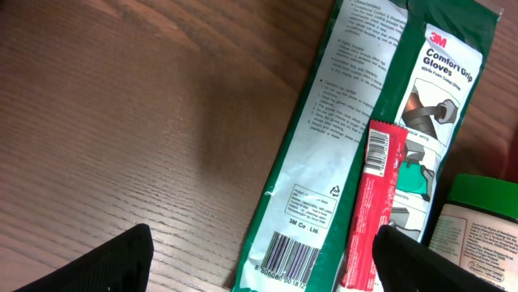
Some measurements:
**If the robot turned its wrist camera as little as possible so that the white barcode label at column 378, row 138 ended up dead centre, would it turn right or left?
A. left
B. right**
B. right

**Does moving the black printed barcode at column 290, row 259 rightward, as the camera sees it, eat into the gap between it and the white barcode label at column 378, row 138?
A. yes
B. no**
A. yes

